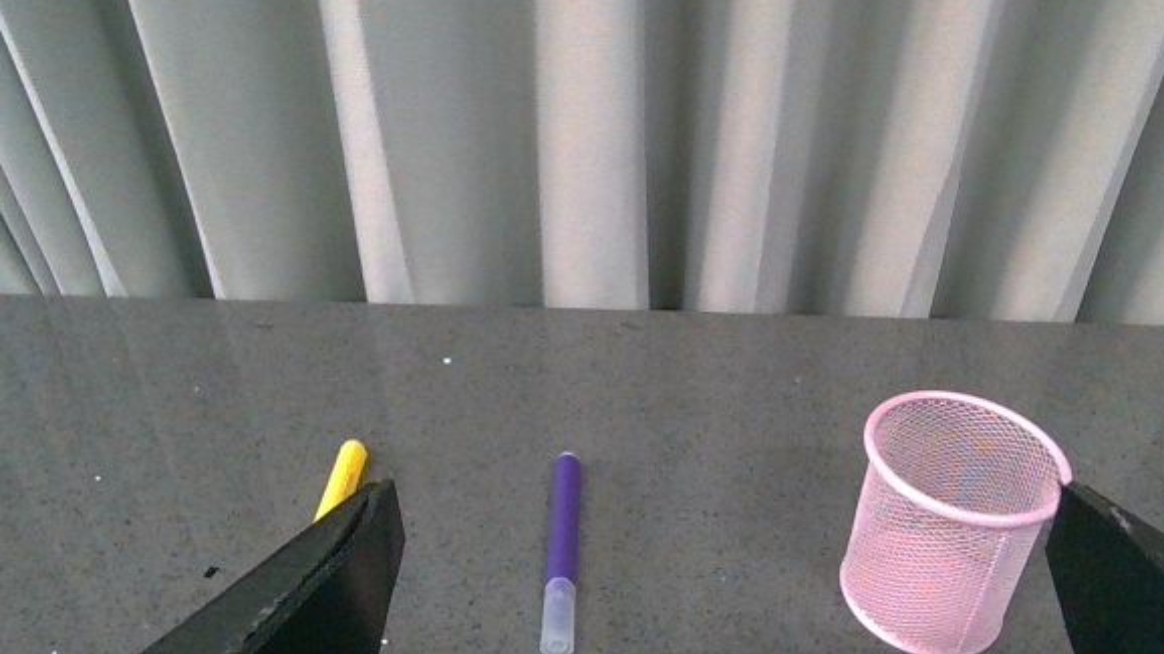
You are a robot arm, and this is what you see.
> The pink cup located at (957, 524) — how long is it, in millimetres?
~123mm
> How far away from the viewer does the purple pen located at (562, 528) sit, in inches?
~17.0in
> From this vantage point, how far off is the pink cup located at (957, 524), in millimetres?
~319mm
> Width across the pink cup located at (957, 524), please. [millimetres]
~73mm
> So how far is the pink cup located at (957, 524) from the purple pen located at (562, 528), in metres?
~0.205m
